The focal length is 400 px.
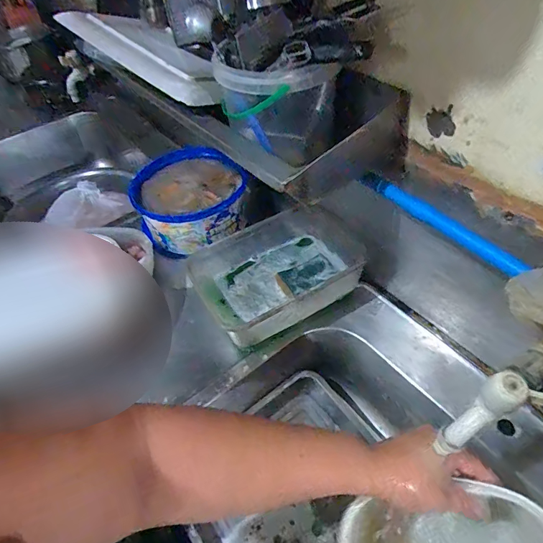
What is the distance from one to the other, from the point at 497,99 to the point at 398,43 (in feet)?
0.431

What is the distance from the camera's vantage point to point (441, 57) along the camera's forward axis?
1.618ft

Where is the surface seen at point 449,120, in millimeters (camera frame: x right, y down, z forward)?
(203, -172, 459)

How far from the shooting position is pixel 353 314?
67.1cm

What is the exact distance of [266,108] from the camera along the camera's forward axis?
1.591 ft

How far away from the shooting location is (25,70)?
43.25 inches

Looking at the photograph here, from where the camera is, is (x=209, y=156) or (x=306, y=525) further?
(x=209, y=156)

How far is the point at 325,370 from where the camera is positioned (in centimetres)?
70.7

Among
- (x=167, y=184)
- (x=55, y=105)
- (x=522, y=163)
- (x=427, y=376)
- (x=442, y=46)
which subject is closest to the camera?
(x=522, y=163)

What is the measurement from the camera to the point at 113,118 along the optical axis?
1024 millimetres

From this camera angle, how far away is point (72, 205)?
3.428 ft

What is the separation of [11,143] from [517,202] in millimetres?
1130

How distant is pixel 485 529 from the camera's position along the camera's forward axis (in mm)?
539

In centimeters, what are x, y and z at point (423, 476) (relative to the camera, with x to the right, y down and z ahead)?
(14.8, 20.0, 39.3)

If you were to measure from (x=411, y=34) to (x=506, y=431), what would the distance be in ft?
1.671

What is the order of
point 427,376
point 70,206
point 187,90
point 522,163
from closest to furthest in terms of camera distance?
point 522,163, point 187,90, point 427,376, point 70,206

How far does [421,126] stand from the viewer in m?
0.491

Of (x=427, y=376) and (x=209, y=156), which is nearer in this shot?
(x=427, y=376)

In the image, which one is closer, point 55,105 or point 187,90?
point 187,90

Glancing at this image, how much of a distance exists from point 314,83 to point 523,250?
11.99 inches

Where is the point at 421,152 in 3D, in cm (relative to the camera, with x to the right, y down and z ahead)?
(18.9, -14.9, 50.5)

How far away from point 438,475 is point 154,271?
22.25 inches

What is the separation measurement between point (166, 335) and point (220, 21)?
478 mm
